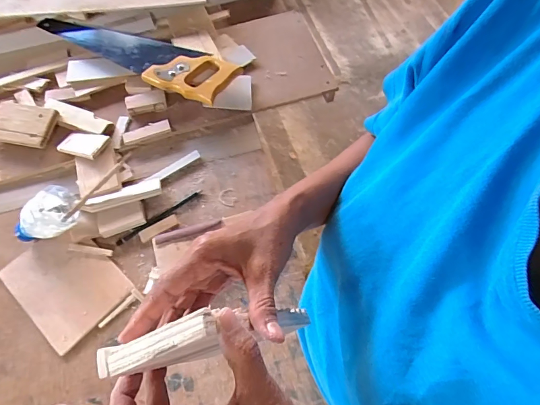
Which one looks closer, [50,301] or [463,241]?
[463,241]

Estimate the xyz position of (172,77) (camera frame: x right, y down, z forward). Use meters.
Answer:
(-0.172, -0.221, 0.667)

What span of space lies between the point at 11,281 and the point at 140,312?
432 mm

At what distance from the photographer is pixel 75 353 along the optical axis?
1.688 ft

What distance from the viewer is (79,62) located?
0.723 meters

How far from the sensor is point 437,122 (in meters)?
0.250

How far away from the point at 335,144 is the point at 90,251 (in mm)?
1327

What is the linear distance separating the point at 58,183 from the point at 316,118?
1.339m

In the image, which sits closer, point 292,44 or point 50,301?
point 50,301

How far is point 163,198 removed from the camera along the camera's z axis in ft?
2.006

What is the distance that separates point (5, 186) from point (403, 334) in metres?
0.668

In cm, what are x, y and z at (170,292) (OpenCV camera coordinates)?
(-6.6, 6.0, 25.1)

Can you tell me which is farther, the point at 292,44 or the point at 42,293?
the point at 292,44

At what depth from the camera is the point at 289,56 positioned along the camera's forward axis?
0.742 m

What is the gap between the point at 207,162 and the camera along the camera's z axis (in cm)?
64.3

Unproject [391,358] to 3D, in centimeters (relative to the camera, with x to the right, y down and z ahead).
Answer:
(7.9, 10.2, 24.8)

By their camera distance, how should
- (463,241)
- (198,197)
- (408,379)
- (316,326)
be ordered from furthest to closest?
1. (198,197)
2. (316,326)
3. (408,379)
4. (463,241)

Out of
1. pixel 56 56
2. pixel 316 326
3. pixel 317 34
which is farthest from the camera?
pixel 317 34

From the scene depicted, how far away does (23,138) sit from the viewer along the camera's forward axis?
2.126 feet

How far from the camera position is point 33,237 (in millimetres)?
567

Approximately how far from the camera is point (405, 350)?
240 millimetres

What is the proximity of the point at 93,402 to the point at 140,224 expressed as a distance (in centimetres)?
24.5

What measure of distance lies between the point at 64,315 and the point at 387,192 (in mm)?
481
